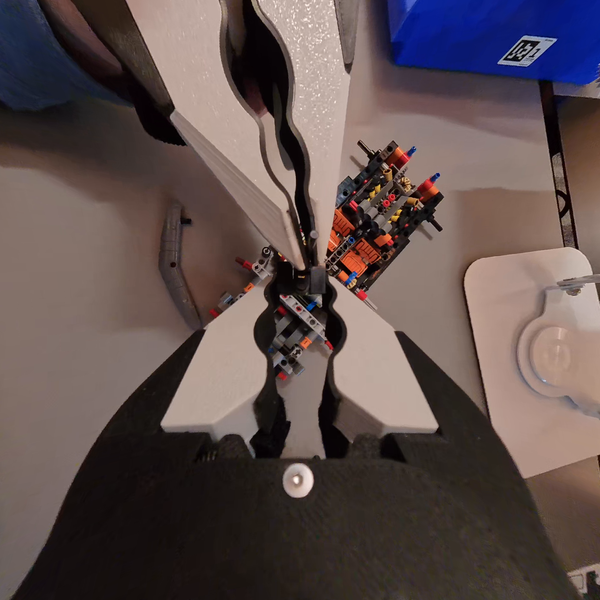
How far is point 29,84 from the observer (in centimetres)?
17.5

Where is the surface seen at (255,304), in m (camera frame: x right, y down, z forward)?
(-0.019, 0.002, 0.107)

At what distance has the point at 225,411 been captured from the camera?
6.5cm

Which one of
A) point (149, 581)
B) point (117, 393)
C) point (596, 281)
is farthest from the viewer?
point (596, 281)

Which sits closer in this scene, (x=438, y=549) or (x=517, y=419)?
(x=438, y=549)

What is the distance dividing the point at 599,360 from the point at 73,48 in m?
0.523

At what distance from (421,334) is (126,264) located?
280 millimetres

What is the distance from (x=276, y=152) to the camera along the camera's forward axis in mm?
242

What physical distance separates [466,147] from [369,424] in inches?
13.58

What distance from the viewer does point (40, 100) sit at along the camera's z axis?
0.625 feet

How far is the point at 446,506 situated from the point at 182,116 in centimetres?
11.6

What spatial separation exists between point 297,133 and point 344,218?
0.140 meters

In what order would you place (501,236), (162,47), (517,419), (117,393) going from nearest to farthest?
(162,47) → (117,393) → (517,419) → (501,236)

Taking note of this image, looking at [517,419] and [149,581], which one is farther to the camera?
[517,419]

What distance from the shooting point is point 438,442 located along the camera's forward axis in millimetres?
59

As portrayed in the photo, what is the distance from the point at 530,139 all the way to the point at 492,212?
0.364ft

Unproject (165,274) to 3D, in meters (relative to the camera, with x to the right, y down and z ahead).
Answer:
(-0.114, -0.021, 0.218)

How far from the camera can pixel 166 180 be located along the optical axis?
0.758ft

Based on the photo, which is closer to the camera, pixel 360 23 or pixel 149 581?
pixel 149 581

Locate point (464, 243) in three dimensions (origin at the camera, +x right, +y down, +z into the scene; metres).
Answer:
(0.176, -0.060, 0.276)

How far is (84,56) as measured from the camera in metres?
0.149

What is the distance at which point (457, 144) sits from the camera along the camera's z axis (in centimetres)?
28.7

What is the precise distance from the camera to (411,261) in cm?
26.4
